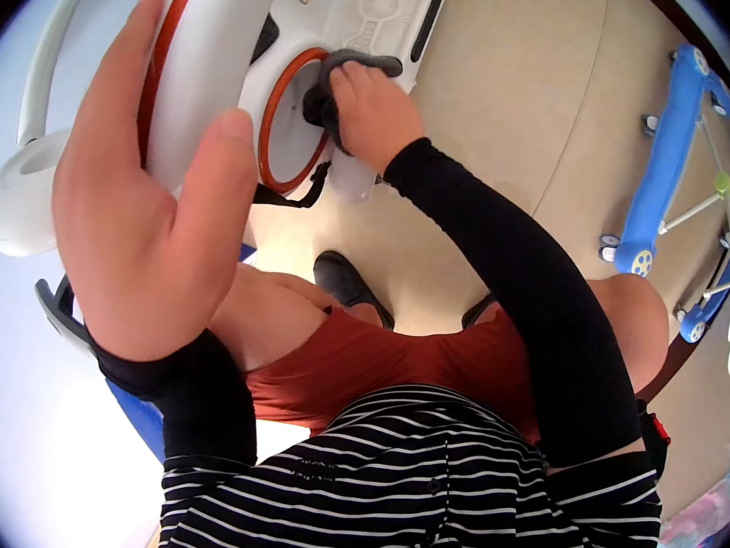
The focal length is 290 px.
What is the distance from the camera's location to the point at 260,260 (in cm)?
73.1

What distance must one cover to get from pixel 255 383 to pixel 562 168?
2.168 feet

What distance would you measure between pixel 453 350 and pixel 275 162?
40.6cm

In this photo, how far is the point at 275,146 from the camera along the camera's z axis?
387mm

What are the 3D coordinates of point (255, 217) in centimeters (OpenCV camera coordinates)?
(-28.0, -14.5, 69.2)

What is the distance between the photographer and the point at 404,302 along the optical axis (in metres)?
0.69

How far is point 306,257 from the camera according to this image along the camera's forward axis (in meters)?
0.70

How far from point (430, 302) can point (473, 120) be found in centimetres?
42.0

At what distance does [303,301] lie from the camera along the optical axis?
1.201 ft

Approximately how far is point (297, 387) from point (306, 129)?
36.0cm

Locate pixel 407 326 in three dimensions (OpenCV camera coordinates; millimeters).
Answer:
(106, 132, 713)

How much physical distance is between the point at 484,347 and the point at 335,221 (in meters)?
0.42

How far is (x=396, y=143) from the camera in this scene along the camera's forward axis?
0.923 ft

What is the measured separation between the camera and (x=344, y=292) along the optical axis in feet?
2.10

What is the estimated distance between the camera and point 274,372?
12.60 inches

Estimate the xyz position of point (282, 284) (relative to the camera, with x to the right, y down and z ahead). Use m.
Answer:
(-0.110, 0.013, 0.373)

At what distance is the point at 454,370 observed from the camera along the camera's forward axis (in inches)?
16.29

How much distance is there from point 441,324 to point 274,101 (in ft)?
1.99
